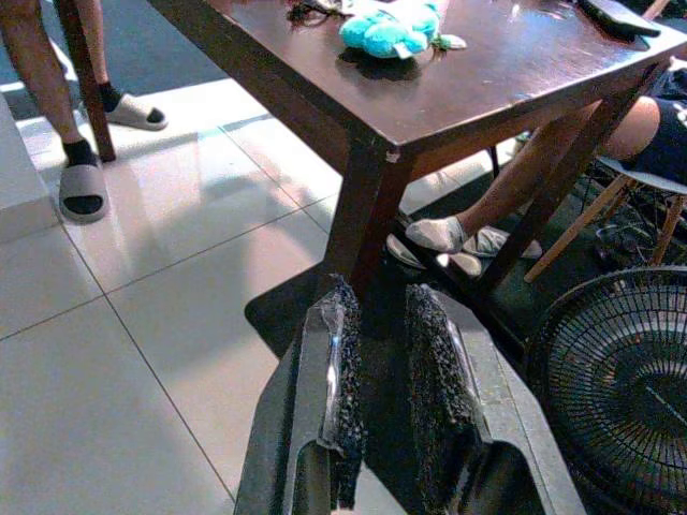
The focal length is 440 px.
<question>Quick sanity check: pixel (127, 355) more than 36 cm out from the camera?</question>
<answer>yep</answer>
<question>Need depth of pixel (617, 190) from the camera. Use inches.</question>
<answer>41 in</answer>
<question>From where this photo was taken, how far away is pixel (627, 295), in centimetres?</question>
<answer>51 cm</answer>
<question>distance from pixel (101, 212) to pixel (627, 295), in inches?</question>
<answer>43 in</answer>
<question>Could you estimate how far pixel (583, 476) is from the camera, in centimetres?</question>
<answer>58 cm</answer>
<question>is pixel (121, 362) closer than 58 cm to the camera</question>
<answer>nope</answer>
